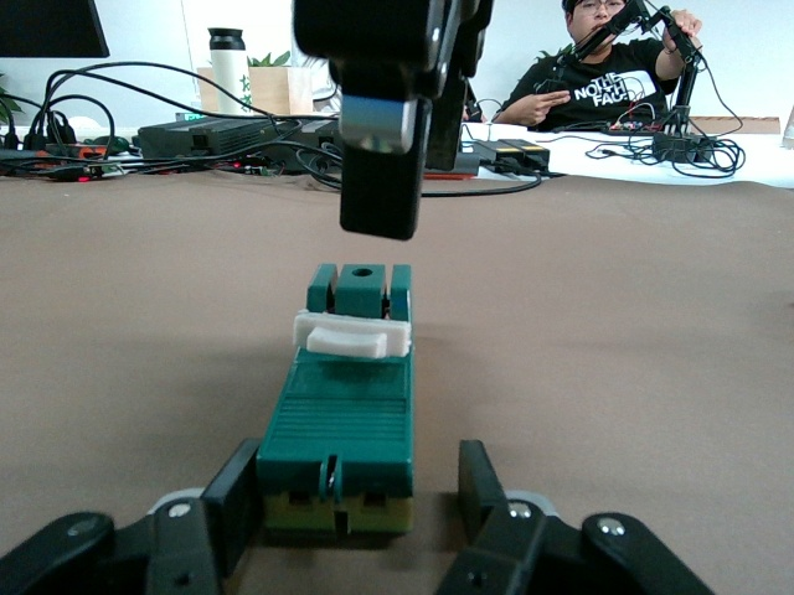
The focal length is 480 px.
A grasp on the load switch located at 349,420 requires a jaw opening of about 0.04 meters.
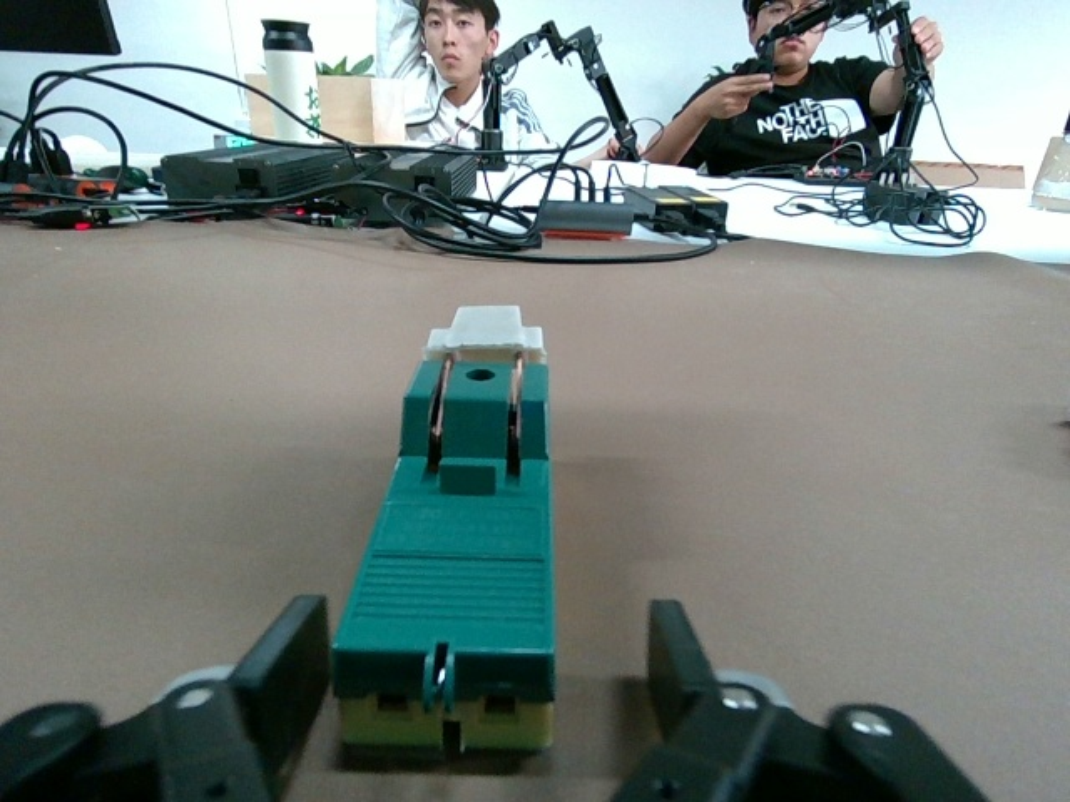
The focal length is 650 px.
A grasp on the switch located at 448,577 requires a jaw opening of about 0.04 meters.
